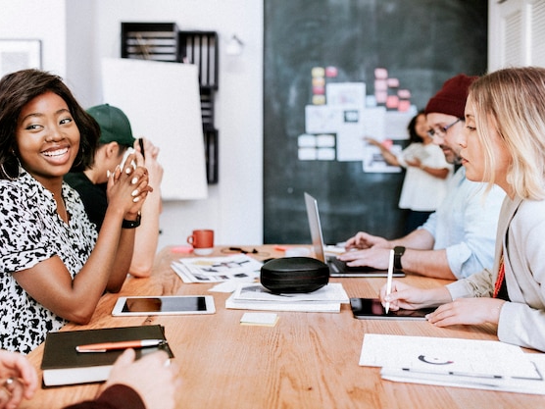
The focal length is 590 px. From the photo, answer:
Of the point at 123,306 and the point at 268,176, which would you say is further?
the point at 268,176

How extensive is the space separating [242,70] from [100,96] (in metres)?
1.07

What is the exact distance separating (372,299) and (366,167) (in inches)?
108

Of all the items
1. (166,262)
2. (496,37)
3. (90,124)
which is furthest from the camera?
(496,37)

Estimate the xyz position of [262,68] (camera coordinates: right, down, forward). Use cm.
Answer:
(-8, -100, 429)

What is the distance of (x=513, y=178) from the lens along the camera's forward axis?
3.96 ft

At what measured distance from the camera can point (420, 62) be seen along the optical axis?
166 inches

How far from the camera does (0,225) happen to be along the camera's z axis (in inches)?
54.7

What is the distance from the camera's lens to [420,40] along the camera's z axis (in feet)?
13.8

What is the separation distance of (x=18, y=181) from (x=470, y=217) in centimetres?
145

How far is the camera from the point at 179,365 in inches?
42.7

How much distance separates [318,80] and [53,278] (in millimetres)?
3200

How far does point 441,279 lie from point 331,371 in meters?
1.06

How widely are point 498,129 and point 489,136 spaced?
0.09 ft

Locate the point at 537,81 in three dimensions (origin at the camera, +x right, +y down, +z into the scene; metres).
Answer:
(0.56, -0.26, 1.23)

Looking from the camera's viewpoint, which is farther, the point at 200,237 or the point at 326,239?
the point at 326,239

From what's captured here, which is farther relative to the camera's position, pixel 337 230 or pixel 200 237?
pixel 337 230

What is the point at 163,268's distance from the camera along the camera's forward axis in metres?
2.19

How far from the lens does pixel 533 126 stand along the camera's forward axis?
3.95ft

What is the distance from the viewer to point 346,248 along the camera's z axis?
2.54 metres

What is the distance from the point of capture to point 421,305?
151cm

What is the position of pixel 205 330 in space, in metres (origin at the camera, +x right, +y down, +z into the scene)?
(-0.15, 0.28, 1.32)

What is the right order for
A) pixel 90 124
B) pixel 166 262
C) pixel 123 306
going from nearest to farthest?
pixel 123 306
pixel 90 124
pixel 166 262
